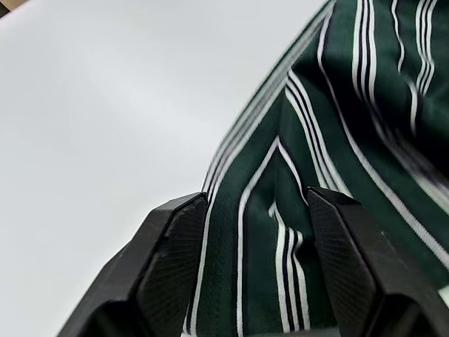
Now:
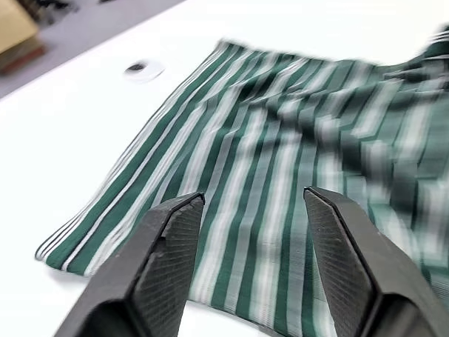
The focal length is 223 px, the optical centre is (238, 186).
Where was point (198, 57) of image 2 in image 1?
out of view
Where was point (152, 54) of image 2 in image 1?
out of view
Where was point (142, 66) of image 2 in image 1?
out of view
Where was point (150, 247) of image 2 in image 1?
on the gripper
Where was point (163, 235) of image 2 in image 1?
on the gripper
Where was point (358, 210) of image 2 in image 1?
on the gripper
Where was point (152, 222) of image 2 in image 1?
on the gripper
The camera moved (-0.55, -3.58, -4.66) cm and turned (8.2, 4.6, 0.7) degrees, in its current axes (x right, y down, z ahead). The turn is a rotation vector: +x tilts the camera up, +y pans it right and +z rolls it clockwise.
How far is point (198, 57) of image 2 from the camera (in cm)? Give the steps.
Same point in image 1: out of view, so can't triangulate
Depth by eye ≈ 35.5 cm
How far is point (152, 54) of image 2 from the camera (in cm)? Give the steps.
Same point in image 1: out of view, so can't triangulate
Depth by eye ≈ 37.3 cm
